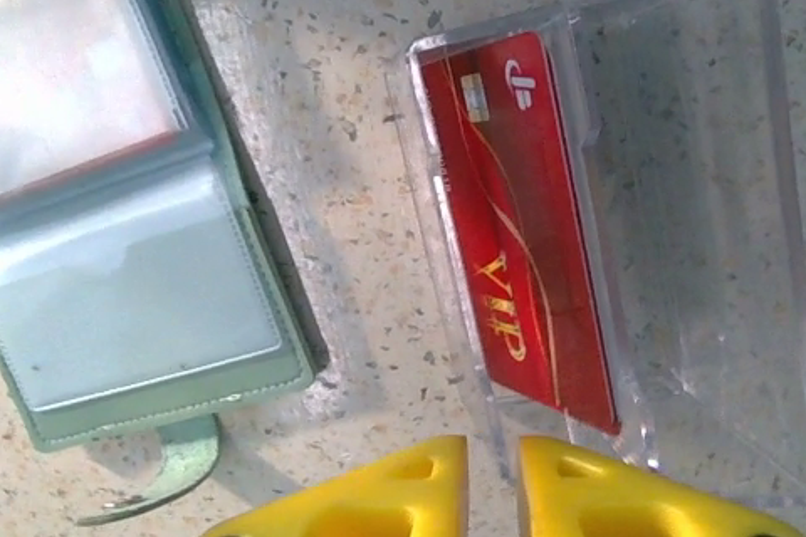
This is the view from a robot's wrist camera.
The card holder at column 111, row 151 has a depth from the camera of eighteen centimetres.
Getting the fingertips onto the red credit card at column 523, row 227 requires moving one centimetre right, one centimetre up and seven centimetres forward.
The gripper's vertical error to the card holder at column 111, row 151, expressed in its own frame, is one centimetre up.
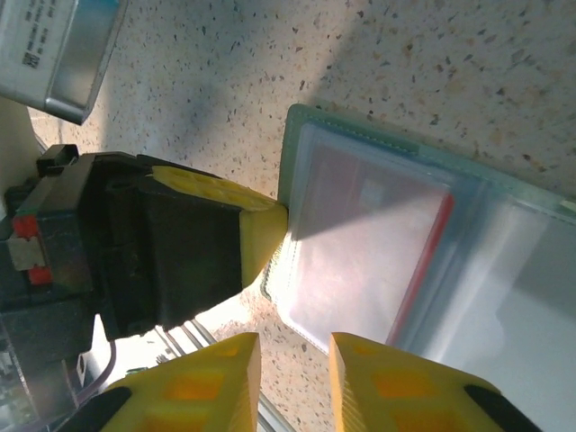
The red card at column 423, row 261 has a depth from the camera of twelve centimetres.
Getting the fingertips onto the card holder at column 355, row 128 requires moving two centimetres right, four centimetres up and seven centimetres forward.
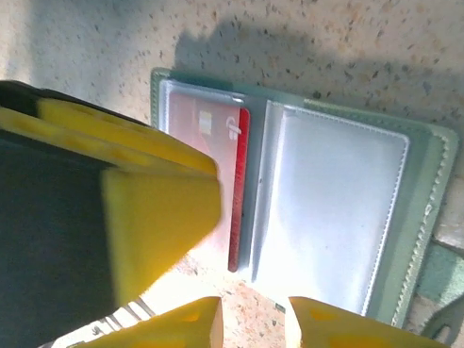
The card holder at column 309, row 199 has a depth from the camera of sixteen centimetres.
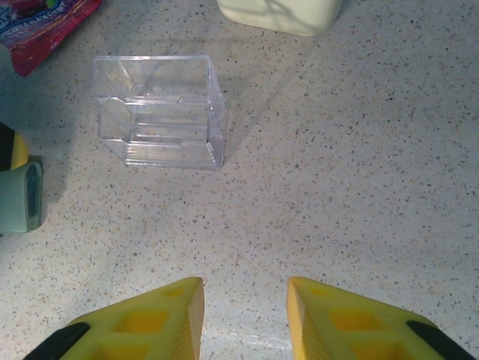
The card holder at column 19, row 196 has a depth from the camera of twenty-nine centimetres.
